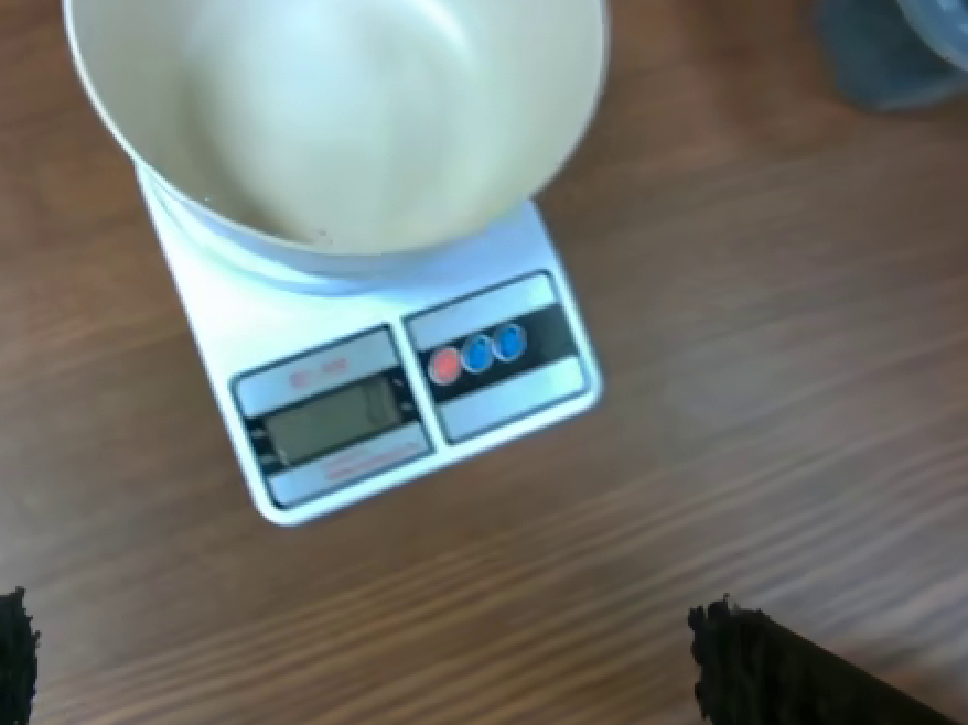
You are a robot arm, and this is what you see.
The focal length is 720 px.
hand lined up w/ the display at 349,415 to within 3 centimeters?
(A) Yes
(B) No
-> (B) No
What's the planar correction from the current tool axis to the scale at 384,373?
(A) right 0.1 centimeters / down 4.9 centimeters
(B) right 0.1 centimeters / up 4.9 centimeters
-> (A) right 0.1 centimeters / down 4.9 centimeters
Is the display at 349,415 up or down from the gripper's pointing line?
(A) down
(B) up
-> (A) down
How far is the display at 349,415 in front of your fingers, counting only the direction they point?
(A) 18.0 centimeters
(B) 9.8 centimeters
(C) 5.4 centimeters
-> (A) 18.0 centimeters
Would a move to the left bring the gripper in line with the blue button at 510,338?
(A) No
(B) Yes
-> (A) No
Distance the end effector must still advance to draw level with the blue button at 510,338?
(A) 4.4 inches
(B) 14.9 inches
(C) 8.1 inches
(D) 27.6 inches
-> (C) 8.1 inches
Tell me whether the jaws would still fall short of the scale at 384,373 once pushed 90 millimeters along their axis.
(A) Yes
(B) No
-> (A) Yes
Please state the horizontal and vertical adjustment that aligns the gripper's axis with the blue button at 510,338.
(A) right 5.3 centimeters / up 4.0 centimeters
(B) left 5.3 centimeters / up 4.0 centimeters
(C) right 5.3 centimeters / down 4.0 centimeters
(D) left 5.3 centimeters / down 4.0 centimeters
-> (C) right 5.3 centimeters / down 4.0 centimeters
